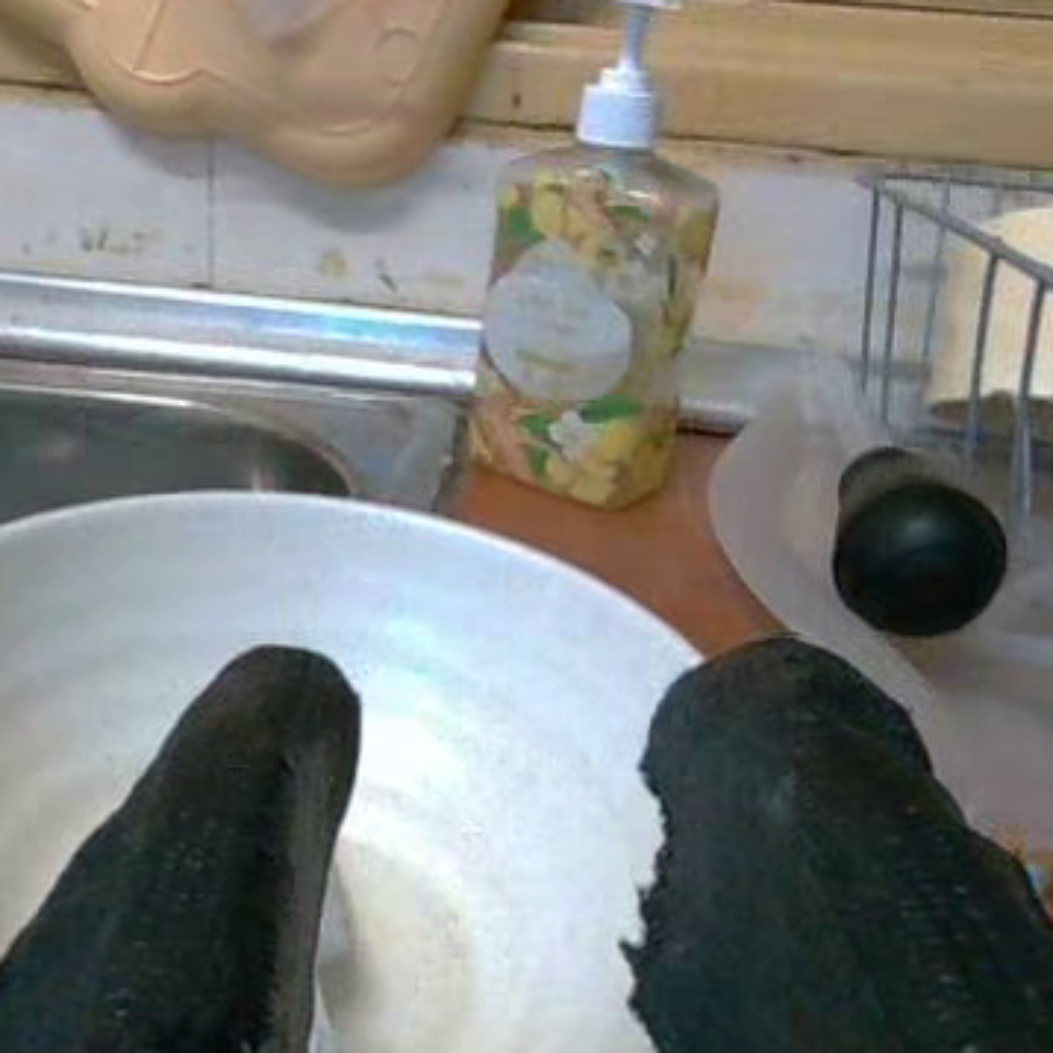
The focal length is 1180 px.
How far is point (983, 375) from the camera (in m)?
0.432
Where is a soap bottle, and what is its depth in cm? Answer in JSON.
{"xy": [607, 227], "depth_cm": 41.9}
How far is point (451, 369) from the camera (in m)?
0.552
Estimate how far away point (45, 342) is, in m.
0.569
